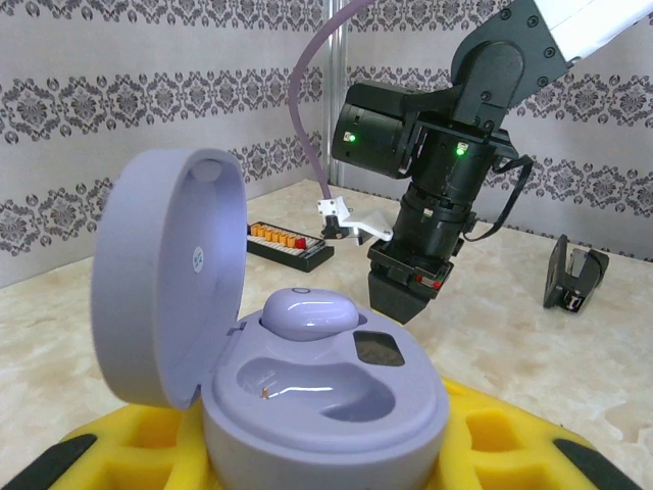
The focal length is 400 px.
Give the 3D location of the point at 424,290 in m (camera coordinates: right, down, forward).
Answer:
(0.089, 0.035, 0.338)

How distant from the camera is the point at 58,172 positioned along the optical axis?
1.692 ft

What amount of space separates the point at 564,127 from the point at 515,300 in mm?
353

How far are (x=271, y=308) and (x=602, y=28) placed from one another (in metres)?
0.288

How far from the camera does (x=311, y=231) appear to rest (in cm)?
65.9

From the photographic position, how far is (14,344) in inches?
15.83

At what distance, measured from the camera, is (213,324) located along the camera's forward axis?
0.289 feet

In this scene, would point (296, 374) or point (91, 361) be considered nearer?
point (296, 374)

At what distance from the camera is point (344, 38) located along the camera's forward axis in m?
0.832

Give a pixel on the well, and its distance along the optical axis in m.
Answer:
(316, 393), 0.067 m

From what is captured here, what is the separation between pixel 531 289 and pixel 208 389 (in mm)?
520

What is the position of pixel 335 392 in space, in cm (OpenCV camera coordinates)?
(0.3, 2.4, 6.7)

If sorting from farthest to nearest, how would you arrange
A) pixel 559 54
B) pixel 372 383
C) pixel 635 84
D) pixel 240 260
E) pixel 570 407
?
pixel 635 84, pixel 570 407, pixel 559 54, pixel 240 260, pixel 372 383

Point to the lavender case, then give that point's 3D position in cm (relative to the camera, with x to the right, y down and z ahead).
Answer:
(408,434), at (1.2, 2.5, 5.3)

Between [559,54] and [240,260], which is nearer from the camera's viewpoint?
[240,260]

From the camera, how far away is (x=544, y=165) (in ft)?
2.252

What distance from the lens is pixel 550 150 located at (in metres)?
0.673

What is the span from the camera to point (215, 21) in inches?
24.94

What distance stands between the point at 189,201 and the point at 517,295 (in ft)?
1.622
